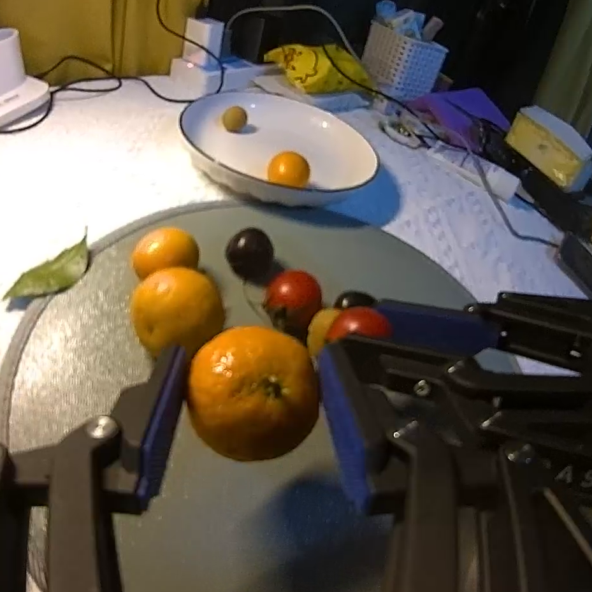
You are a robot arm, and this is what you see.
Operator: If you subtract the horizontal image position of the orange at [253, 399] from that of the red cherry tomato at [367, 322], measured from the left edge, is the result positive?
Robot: yes
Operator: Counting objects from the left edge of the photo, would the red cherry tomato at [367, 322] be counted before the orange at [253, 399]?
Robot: no
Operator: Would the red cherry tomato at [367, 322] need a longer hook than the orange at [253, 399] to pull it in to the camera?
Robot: yes
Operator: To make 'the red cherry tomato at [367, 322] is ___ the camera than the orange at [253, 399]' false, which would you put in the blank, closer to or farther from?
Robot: closer to
